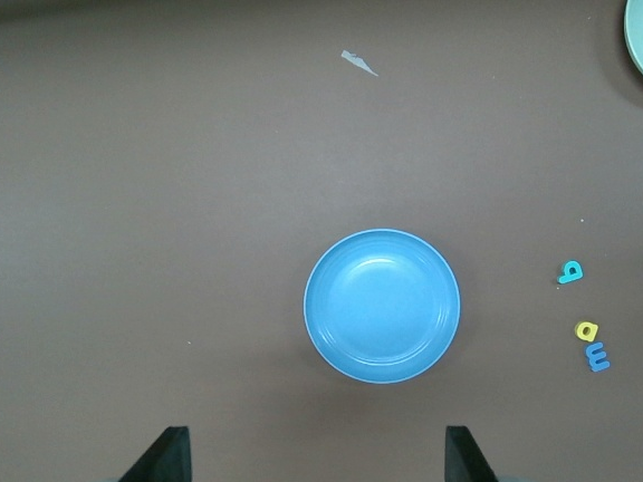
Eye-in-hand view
What's the forward offset of the empty blue plate at (382, 306) from the fingertips along the tool axis in centimetres? Leave out the unit.
=> 40.1
Is the empty blue plate at (382, 306) right of the gripper or left of it?
=> right
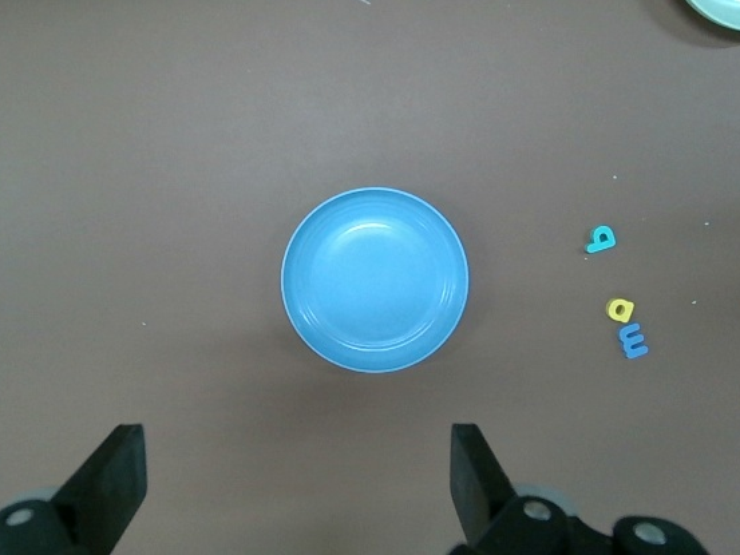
What's the forward offset of the blue plate at (374, 280) from the fingertips along the tool axis in centimetres? Leave out the unit.
=> 40.0
Is the blue plate at (374, 280) right of the gripper or left of it?
=> right
